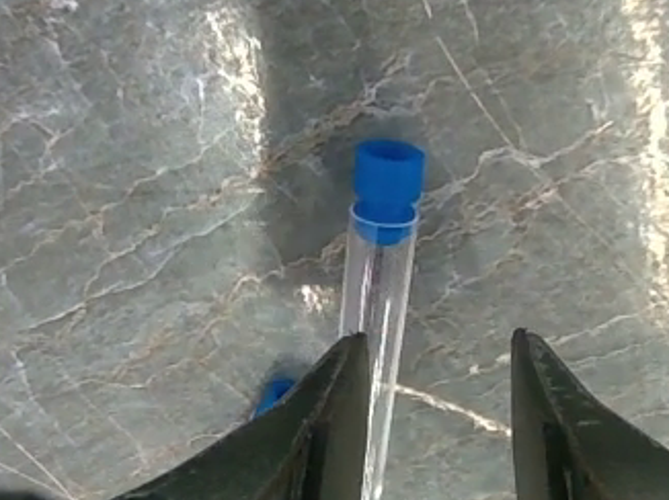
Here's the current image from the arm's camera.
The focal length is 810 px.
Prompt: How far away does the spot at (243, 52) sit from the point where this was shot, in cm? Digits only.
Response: 14.5

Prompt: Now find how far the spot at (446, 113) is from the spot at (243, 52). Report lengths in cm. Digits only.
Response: 3.8

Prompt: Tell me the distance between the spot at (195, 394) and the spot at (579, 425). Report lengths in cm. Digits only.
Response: 10.1

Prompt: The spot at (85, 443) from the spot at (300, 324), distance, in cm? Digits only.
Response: 5.6

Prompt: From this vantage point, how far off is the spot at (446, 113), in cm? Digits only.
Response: 14.8

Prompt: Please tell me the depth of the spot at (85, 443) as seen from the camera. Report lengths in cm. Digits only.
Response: 18.3

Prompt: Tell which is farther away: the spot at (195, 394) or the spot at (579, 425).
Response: spot at (195, 394)

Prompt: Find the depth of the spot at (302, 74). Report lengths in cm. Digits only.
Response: 14.6

